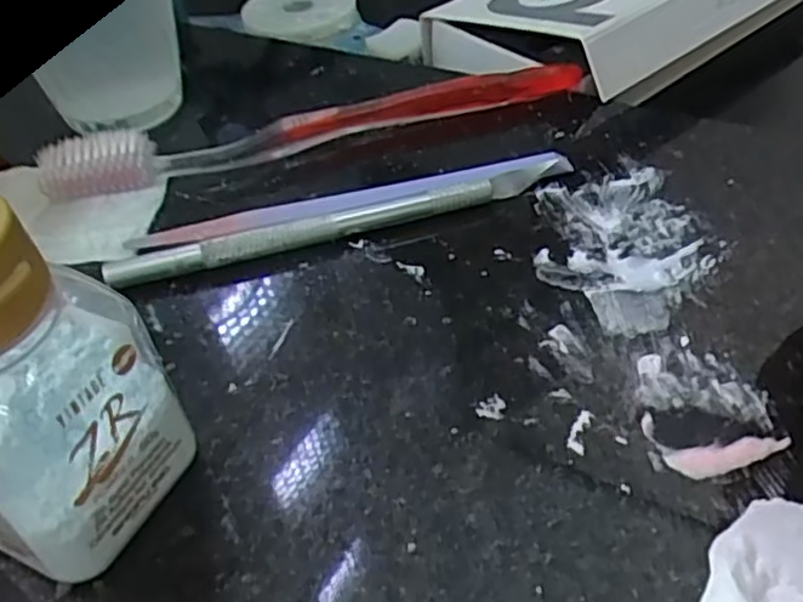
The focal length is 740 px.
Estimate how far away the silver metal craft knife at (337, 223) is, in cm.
22.5
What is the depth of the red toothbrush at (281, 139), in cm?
25.4
